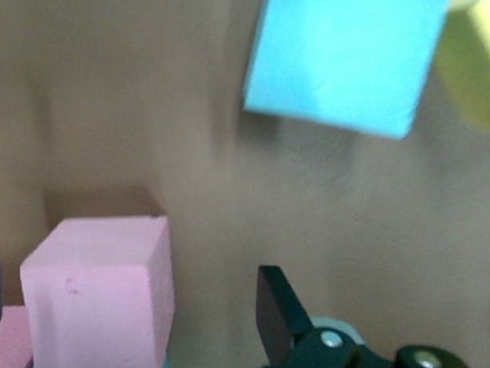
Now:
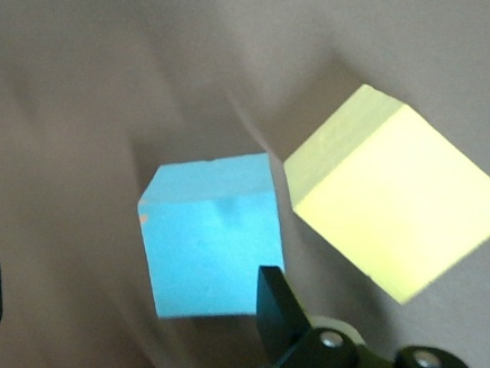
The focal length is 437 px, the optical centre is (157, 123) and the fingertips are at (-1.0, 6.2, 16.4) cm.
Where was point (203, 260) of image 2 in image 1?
[328, 52]
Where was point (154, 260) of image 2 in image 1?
[271, 33]
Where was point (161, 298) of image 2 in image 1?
[257, 83]
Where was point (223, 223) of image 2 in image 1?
[372, 13]
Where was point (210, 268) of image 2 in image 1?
[333, 64]
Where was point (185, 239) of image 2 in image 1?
[317, 22]
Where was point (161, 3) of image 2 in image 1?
out of view
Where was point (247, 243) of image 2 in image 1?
[392, 44]
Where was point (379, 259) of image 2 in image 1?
out of view
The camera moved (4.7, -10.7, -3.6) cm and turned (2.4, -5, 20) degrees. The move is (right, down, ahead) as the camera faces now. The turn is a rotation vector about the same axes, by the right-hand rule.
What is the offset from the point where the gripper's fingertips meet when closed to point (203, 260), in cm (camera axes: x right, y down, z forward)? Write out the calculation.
Same point in image 1: (328, 52)
Lens distortion: small
Corrected for the turn = (328, 52) rotated by (-2.4, 5, -20) degrees = (338, 6)
Shift in y = 6 - 260 = -254 px
Pixels from centre = 6 - 123 = -117 px
Depth = (focal length * move down - pixels from centre * move ahead) / shift = (437 * (-10.7) - (-117) * (-3.6)) / (-254) = (-4675.9 - 421.2) / (-254) = -5097.1 / (-254) = 20.1 cm
Right of the camera = (x - centre x) * depth / focal length = (203 - 157) * 20.1 / 437 = 2.1 cm
Down from the camera = (y - centre y) * depth / focal length = (260 - 123) * 20.1 / 437 = 6.3 cm
From the fingertips = (right, down, depth) - fingertips = (2.1, 6.3, 20.1) - (-1.0, 6.2, 16.4) = (3.1, 0.1, 3.7) cm
Between the fingers? no
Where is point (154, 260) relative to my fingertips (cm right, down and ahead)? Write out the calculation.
Same point in image 1: (271, 33)
Lens distortion: small
Corrected for the turn = (271, 33) rotated by (-2.4, 5, -20) degrees = (275, 9)
Shift in y = 9 - 260 = -251 px
Pixels from centre = 9 - 123 = -114 px
Depth = (focal length * move down - pixels from centre * move ahead) / shift = (437 * (-10.7) - (-114) * (-3.6)) / (-251) = (-4675.9 - 410.4) / (-251) = -5086.3 / (-251) = 20.3 cm
Right of the camera = (x - centre x) * depth / focal length = (154 - 157) * 20.3 / 437 = -0.1 cm
Down from the camera = (y - centre y) * depth / focal length = (260 - 123) * 20.3 / 437 = 6.4 cm
From the fingertips = (right, down, depth) - fingertips = (-0.1, 6.4, 20.3) - (-1.0, 6.2, 16.4) = (0.9, 0.2, 3.9) cm
Between the fingers? no
